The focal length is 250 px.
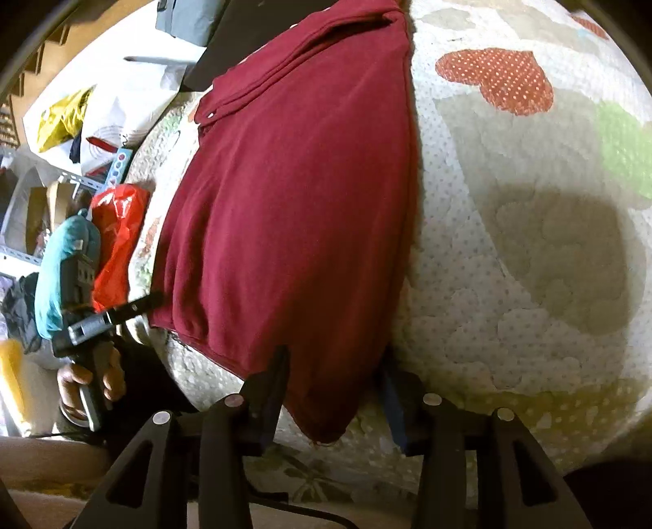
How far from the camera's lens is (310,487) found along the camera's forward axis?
0.221 m

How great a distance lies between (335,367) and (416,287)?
0.059m

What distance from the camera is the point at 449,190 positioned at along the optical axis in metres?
0.110

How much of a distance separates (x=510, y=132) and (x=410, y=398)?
0.454ft

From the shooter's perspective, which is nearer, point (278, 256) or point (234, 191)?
point (278, 256)

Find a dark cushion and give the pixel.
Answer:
(245, 41)

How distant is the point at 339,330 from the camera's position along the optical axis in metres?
0.130

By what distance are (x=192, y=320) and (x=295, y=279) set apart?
13.9 cm

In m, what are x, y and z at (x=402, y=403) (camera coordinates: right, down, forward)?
(0.026, 0.040, 0.077)

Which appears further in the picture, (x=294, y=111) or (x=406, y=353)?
(x=294, y=111)

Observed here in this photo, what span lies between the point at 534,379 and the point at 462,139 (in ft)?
0.413

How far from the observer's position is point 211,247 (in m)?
0.215

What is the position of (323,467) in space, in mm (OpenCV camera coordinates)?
(-5, 201, 226)

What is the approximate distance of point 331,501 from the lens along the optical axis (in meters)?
0.203

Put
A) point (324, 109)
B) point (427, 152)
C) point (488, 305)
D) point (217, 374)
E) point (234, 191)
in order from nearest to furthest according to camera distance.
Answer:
point (488, 305), point (427, 152), point (324, 109), point (234, 191), point (217, 374)

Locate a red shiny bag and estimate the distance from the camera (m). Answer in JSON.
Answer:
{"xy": [118, 240], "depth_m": 0.426}

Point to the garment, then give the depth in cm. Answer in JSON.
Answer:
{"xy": [298, 183], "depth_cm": 15.3}

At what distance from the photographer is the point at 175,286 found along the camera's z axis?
0.763ft

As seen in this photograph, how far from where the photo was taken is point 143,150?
0.547 metres

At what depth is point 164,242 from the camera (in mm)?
289
